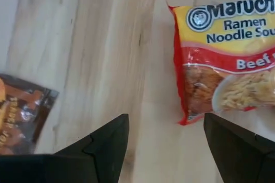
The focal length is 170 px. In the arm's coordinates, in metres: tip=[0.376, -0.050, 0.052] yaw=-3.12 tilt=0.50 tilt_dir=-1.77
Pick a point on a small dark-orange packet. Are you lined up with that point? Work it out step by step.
Small dark-orange packet: pixel (14, 116)
Going straight down, the gripper lands at: (157, 119)
Error right in the image ≈ -0.131 m
Error up in the image ≈ 0.004 m
Image right, in the arm's axes = (cos(yaw), sin(yaw)) = (cos(-3.12), sin(-3.12)) = (-1.000, -0.022)
Image up, in the arm's axes = (-sin(yaw), cos(yaw)) = (0.022, -1.000)
Move = error right × image right + error up × image up = -0.131 × (-1.000, -0.022) + 0.004 × (0.022, -1.000) = (0.131, -0.001) m
New position = tip + move = (0.376, -0.050) + (0.131, -0.001) = (0.507, -0.051) m
Length of the move = √(0.131² + (-0.001)²) = 0.131 m
Lined up (within 0.02 m)? 0.131 ≥ 0.02, so no
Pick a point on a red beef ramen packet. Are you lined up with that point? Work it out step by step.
Red beef ramen packet: pixel (246, 49)
Going straight down, the gripper lands at: (157, 119)
Error right in the image ≈ 0.073 m
Error up in the image ≈ 0.060 m
Image right, in the arm's axes = (cos(yaw), sin(yaw)) = (cos(-3.12), sin(-3.12)) = (-1.000, -0.022)
Image up, in the arm's axes = (-sin(yaw), cos(yaw)) = (0.022, -1.000)
Move = error right × image right + error up × image up = 0.073 × (-1.000, -0.022) + 0.060 × (0.022, -1.000) = (-0.072, -0.062) m
New position = tip + move = (0.376, -0.050) + (-0.072, -0.062) = (0.304, -0.112) m
Length of the move = √((-0.072)² + (-0.062)²) = 0.095 m
Lined up (within 0.02 m)? 0.095 ≥ 0.02, so no
